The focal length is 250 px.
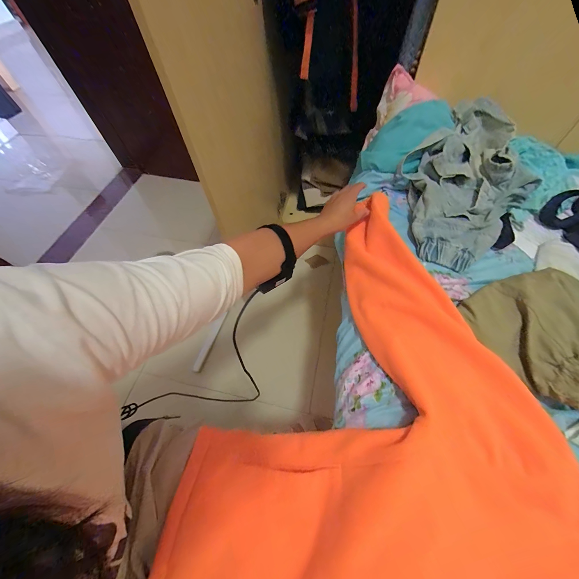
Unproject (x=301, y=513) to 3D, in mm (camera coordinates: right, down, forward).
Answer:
(15, 271, 303)

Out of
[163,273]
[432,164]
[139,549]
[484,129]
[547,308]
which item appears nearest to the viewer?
[163,273]

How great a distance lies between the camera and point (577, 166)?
57.8 centimetres

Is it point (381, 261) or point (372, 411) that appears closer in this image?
point (372, 411)

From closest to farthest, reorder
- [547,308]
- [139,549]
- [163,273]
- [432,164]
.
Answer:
[163,273] → [139,549] → [547,308] → [432,164]

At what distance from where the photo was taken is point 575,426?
337 mm

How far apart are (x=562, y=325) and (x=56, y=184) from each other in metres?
2.08

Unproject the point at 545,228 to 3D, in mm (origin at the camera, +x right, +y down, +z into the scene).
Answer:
(519, -124, 509)

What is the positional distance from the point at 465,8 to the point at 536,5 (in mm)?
124

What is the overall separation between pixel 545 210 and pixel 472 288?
0.27 m

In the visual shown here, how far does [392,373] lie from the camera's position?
0.37 meters

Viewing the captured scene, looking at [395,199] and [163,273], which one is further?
[395,199]

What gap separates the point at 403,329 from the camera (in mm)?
395

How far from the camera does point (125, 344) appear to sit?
198 mm

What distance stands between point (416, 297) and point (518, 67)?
0.56m

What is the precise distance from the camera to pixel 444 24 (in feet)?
1.55

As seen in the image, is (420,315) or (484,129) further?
(484,129)

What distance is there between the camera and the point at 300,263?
1.04 metres

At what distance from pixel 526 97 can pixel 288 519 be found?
91.3 centimetres

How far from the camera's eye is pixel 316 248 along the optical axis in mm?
1043

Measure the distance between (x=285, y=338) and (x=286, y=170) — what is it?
66.6 centimetres

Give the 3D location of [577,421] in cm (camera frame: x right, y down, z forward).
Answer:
(38.8, 17.9, 33.9)

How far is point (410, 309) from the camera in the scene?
40.2 cm
